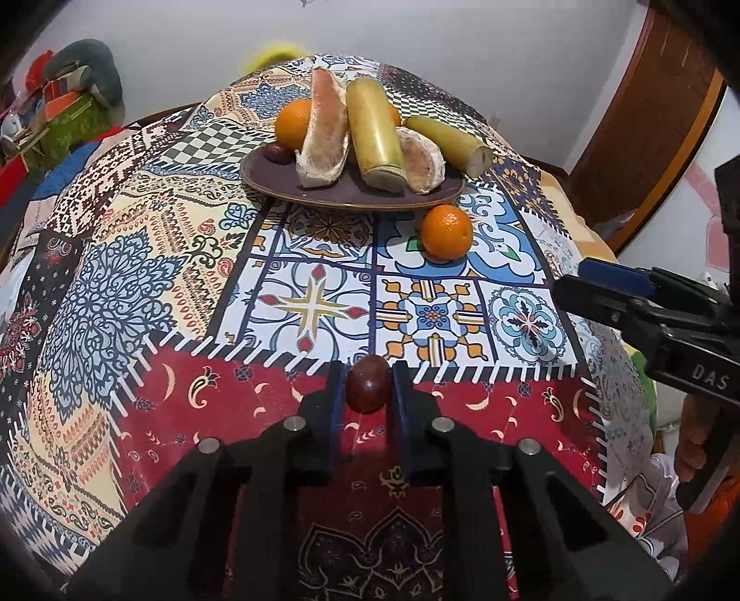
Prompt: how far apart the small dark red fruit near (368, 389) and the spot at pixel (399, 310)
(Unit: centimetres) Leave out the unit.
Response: 5.7

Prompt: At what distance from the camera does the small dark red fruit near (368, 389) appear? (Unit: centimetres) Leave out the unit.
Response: 11.3

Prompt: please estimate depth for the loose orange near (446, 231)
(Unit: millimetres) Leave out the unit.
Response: 170

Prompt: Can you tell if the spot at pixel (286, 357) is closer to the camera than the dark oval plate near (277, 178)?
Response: Yes

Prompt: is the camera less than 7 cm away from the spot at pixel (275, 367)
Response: No

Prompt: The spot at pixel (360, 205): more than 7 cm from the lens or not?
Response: Yes

